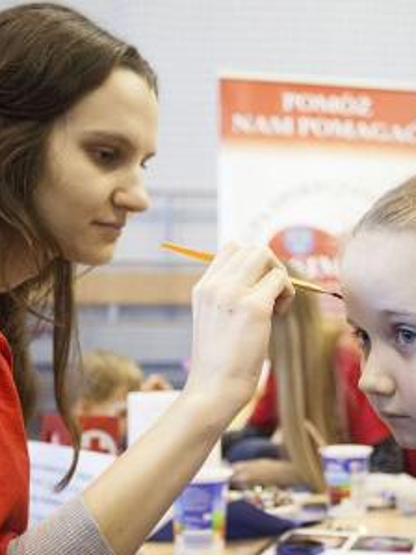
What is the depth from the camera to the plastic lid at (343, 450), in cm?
155.3
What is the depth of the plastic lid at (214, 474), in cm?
123.6
